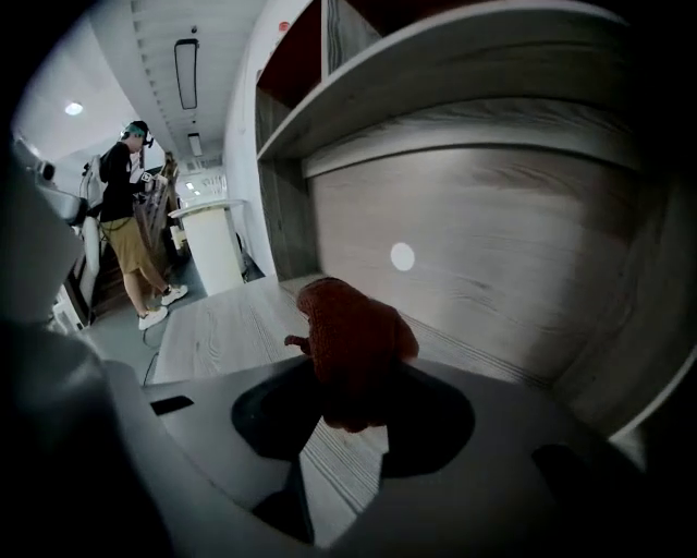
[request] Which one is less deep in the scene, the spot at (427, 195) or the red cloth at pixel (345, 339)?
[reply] the red cloth at pixel (345, 339)
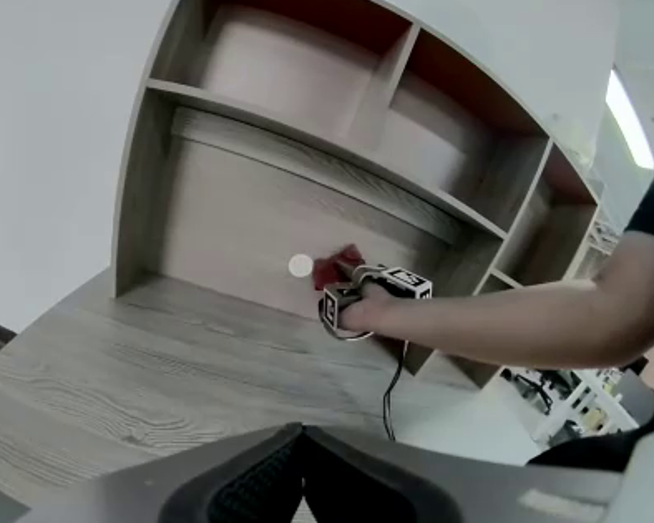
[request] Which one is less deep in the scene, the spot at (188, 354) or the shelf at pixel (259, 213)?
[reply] the spot at (188, 354)
